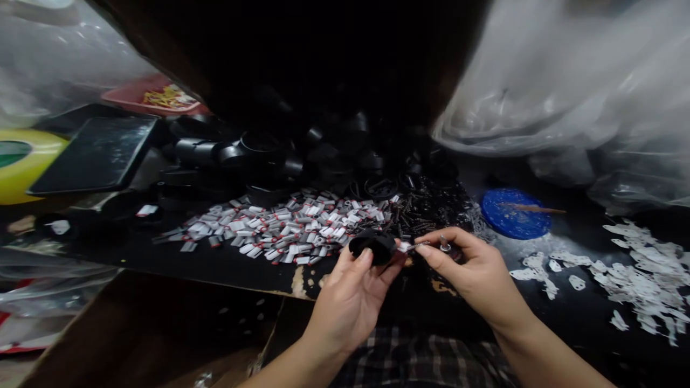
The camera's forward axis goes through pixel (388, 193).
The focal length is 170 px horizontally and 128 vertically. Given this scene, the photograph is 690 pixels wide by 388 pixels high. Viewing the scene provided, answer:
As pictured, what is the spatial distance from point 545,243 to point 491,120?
0.303 m

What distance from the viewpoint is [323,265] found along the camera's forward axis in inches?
9.19

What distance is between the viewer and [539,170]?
38.4cm

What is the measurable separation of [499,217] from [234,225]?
0.403 m

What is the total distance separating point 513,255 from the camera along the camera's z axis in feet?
0.907

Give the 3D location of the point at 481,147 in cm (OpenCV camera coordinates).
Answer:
(16.4, -10.8, 30.7)

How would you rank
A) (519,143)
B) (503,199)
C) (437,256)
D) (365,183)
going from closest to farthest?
(437,256), (365,183), (519,143), (503,199)

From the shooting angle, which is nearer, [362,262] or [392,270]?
[362,262]

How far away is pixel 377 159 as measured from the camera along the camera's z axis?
0.267m

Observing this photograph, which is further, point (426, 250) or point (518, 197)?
point (518, 197)

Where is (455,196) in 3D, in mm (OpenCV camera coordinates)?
(119, 8, 312)

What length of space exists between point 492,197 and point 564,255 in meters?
0.162

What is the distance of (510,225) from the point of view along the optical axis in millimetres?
299

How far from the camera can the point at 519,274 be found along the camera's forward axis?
0.841 ft

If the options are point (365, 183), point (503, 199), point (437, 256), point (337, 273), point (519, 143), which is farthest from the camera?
point (503, 199)

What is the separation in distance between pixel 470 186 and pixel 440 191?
0.289 ft

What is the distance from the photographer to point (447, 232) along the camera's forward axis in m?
0.182

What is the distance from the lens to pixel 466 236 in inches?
6.93

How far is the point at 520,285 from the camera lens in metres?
0.259

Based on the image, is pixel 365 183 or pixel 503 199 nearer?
pixel 365 183

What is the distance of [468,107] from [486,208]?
238 mm

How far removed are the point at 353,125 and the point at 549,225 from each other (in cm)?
41.6

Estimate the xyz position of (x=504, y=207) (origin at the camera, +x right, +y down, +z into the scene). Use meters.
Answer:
(0.203, 0.033, 0.304)
